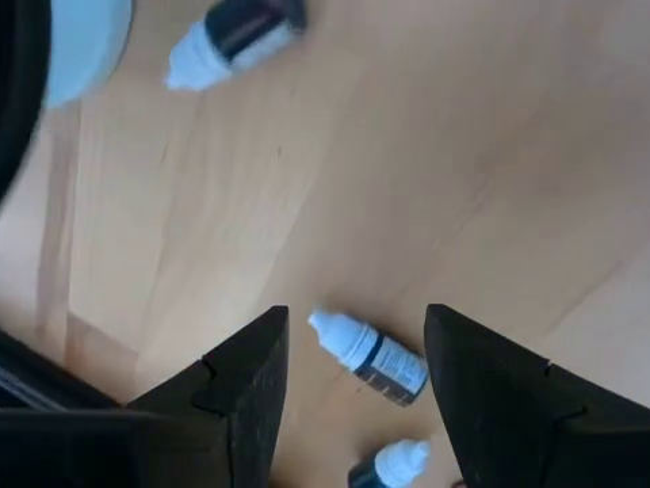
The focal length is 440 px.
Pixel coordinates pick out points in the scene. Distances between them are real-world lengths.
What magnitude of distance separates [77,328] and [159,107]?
0.460 feet

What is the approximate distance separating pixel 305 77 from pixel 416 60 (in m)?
0.032

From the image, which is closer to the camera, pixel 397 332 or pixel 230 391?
pixel 230 391

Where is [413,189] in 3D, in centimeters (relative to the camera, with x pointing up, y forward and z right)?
(1.7, 13.8, 2.7)

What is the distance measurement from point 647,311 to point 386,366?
0.270ft

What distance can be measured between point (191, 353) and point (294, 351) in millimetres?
55

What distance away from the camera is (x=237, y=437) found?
63 millimetres

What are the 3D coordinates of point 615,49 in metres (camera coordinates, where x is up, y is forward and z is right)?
(0.047, 0.108, 0.069)

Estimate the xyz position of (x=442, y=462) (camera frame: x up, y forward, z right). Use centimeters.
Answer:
(-9.6, 19.3, 5.1)

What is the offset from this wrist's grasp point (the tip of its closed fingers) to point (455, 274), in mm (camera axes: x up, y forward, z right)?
(10, 38, 38)

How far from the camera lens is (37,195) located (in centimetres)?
18.7

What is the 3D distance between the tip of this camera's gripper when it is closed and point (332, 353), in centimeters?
5.9

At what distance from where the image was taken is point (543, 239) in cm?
13.4

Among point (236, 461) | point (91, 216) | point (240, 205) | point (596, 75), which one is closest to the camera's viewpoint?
point (236, 461)

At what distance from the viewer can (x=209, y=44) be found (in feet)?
0.388

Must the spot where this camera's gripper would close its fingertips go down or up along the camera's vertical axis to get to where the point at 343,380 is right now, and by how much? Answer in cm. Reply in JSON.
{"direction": "down", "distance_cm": 3.8}

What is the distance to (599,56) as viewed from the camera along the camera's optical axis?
0.109m

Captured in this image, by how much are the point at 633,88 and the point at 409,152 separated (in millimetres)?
56

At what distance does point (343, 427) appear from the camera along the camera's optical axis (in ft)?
0.660

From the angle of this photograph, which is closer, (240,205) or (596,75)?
(596,75)

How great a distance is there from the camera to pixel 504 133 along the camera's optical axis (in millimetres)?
123

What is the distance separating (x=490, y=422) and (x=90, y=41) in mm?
149

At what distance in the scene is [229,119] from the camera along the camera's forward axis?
144mm

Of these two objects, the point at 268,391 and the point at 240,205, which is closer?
the point at 268,391

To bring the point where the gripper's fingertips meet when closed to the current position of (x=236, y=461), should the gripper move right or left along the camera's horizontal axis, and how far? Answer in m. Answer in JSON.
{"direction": "left", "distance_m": 0.018}

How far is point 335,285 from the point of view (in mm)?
164

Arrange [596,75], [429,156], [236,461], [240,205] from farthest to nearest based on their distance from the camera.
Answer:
[240,205] > [429,156] > [596,75] > [236,461]
